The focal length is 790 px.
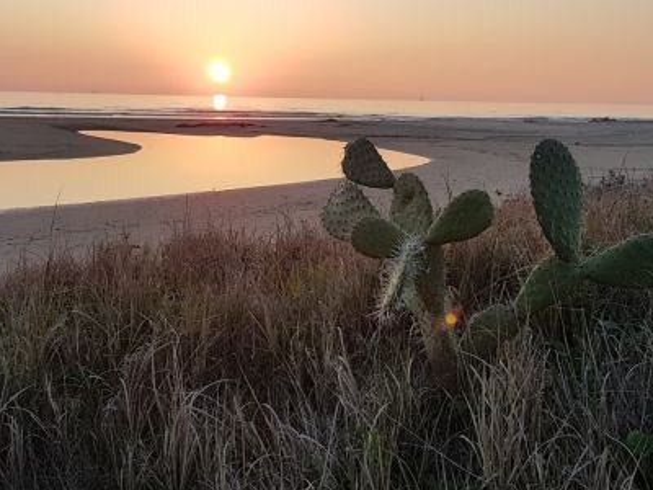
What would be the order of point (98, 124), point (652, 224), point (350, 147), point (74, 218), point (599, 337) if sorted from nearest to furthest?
point (599, 337) < point (350, 147) < point (652, 224) < point (74, 218) < point (98, 124)

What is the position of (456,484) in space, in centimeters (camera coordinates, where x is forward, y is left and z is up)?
(242, -40, -73)

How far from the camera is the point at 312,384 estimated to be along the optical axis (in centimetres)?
353

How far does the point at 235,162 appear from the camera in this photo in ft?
84.5

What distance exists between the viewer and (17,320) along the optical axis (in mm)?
4104

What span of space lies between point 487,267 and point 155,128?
4302 centimetres

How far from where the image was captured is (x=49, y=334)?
3806mm

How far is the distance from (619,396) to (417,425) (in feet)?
2.36

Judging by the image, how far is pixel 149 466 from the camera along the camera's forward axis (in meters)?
2.75

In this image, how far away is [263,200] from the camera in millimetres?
14377

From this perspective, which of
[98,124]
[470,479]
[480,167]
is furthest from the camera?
[98,124]

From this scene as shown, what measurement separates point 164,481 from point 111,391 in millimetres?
956

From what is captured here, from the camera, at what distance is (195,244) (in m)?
6.52

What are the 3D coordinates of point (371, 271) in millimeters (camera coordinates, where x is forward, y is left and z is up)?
(4846, -278, -164)

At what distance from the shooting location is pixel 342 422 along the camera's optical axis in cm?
302

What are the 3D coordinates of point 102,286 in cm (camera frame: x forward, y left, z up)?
(494, 138, -25)

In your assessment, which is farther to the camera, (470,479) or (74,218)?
(74,218)

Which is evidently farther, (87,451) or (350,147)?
(350,147)

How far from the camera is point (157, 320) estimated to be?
14.3ft

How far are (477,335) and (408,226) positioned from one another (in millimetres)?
741

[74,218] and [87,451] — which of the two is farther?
[74,218]

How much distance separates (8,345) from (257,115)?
6810 cm

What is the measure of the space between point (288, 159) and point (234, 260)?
2161 centimetres
